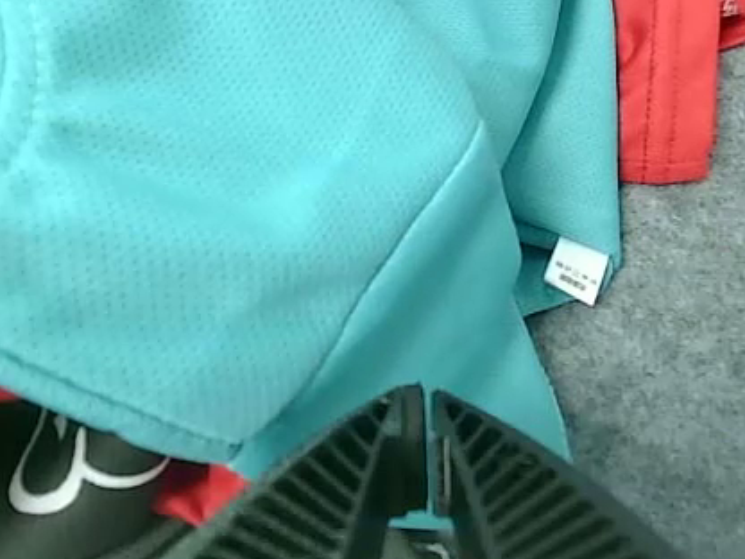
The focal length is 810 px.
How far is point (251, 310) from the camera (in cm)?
11.3
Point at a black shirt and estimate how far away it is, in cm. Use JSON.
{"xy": [8, 504], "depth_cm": 14.0}
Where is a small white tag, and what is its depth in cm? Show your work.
Location: (577, 271)
Opposite edges: (551, 258), (603, 282)
Apparent span = √((603 - 551)² + (282 - 258)²) = 57 px
Physical span ≈ 1.4 cm
Distance = focal length × physical span / apparent span = 810 × 1.4 / 57 = 19.9 cm
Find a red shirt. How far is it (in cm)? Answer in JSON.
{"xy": [672, 56], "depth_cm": 21.0}
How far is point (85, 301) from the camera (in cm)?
10.0
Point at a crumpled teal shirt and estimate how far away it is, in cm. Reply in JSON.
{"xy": [222, 111], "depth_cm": 12.0}
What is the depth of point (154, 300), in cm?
10.5
